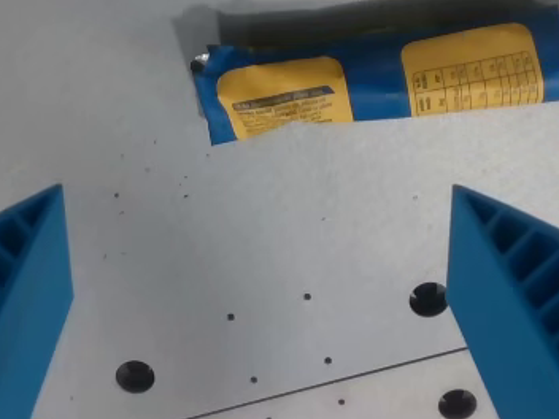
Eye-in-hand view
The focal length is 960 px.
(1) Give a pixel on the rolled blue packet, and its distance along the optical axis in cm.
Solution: x=394, y=80, 36.3 cm
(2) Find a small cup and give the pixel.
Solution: The camera can't see the small cup from here.
